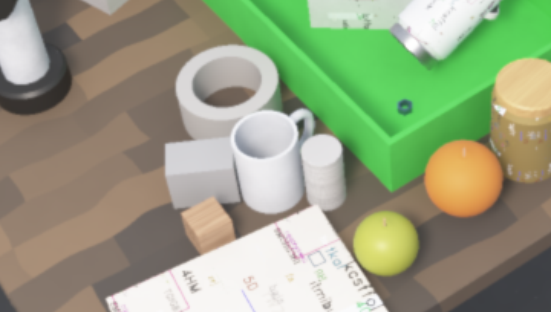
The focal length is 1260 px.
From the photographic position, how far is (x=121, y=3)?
1.522 m

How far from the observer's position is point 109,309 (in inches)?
48.80

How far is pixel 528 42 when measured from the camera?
1.410m

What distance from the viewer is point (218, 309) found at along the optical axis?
1210 millimetres

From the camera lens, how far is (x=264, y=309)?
1.205 meters

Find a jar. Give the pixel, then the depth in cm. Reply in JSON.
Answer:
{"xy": [530, 120], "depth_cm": 121.0}

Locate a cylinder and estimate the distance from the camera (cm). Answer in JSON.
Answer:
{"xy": [323, 172], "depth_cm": 124.2}

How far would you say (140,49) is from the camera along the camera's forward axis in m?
1.471

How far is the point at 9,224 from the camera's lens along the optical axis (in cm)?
132.3
